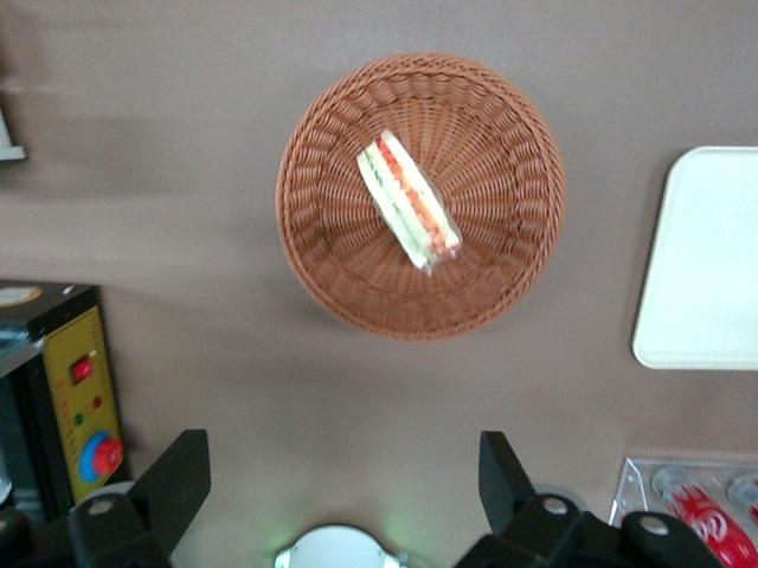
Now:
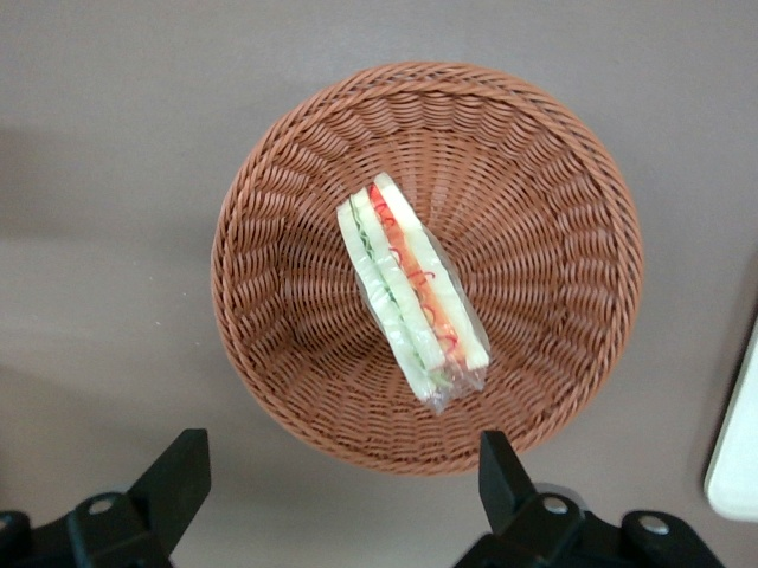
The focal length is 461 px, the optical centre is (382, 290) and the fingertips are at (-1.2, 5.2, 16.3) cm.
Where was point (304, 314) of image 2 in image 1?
[337, 235]
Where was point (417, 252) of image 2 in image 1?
[411, 179]
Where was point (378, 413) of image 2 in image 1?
[393, 304]
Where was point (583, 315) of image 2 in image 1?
[530, 221]
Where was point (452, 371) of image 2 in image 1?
[437, 250]
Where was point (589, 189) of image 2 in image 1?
[525, 132]
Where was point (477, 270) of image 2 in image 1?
[456, 194]
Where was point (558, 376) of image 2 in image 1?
[516, 266]
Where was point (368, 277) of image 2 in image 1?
[380, 198]
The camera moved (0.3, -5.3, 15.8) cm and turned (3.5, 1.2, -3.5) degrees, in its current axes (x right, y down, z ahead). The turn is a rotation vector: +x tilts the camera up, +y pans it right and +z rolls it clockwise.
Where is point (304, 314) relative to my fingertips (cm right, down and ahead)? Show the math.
In image 1: (337, 235)
Lens distortion: small
Corrected for the turn = (337, 235) rotated by (-3.5, -1.2, 3.5) degrees = (330, 260)
Parallax in y = 260 - 314 = -54 px
Pixels from centre = 260 - 290 = -30 px
Depth = (focal length · move down - pixels from centre · move ahead) / parallax = (461 · (-5.3) - (-30) · 15.8) / (-54) = (-2443.3 - (-474)) / (-54) = -1969.3 / (-54) = 36.5 cm
Right of the camera = (x - centre x) · depth / focal length = (304 - 382) · 36.5 / 461 = -6.2 cm
Down from the camera = (y - centre y) · depth / focal length = (314 - 290) · 36.5 / 461 = 1.9 cm
From the fingertips = (right, down, depth) - fingertips = (-6.2, 1.9, 36.5) - (-1.2, 5.2, 16.3) = (-5.0, -3.3, 20.2) cm
Would the fingertips close on that exact spot? no
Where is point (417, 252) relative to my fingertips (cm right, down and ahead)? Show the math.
In image 1: (411, 179)
Lens distortion: small
Corrected for the turn = (411, 179) rotated by (-3.5, -1.2, 3.5) degrees = (407, 210)
Parallax in y = 210 - 252 = -42 px
Pixels from centre = 210 - 290 = -80 px
Depth = (focal length · move down - pixels from centre · move ahead) / parallax = (461 · (-5.3) - (-80) · 15.8) / (-42) = (-2443.3 - (-1264)) / (-42) = -1179.3 / (-42) = 28.1 cm
Right of the camera = (x - centre x) · depth / focal length = (417 - 382) · 28.1 / 461 = 2.1 cm
Down from the camera = (y - centre y) · depth / focal length = (252 - 290) · 28.1 / 461 = -2.3 cm
From the fingertips = (right, down, depth) - fingertips = (2.1, -2.3, 28.1) - (-1.2, 5.2, 16.3) = (3.3, -7.5, 11.8) cm
Would the fingertips close on that exact spot? no
